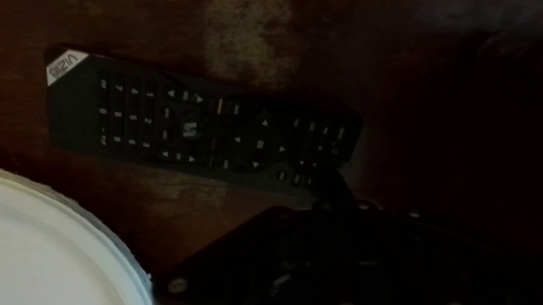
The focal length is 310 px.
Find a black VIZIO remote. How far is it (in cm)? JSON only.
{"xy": [146, 115], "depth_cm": 16.5}
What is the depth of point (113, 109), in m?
0.163
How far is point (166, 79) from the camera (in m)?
0.157
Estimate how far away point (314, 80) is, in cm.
18.1
